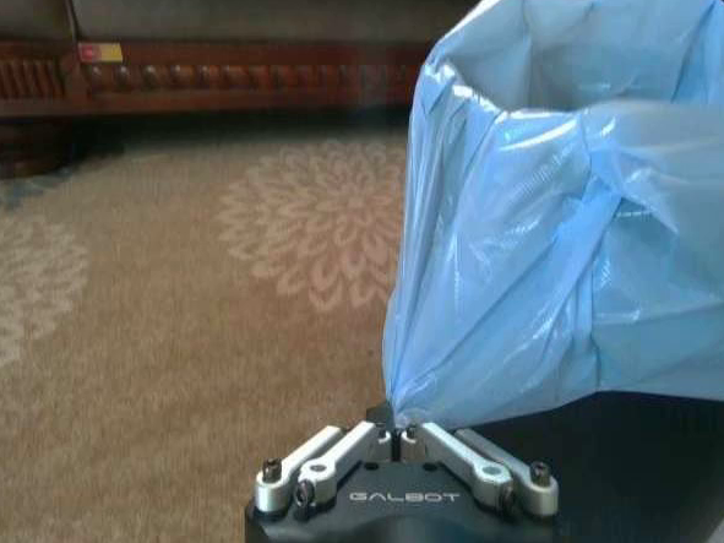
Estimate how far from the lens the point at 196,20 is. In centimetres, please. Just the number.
65.1
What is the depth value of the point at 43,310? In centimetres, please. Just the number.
46.8
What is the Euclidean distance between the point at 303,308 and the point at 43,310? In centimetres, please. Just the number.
29.6
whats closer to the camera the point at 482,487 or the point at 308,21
point at 482,487
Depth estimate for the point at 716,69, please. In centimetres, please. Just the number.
23.4
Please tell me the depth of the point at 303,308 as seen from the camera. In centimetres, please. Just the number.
49.8
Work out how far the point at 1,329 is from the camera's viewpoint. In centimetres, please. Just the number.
44.7
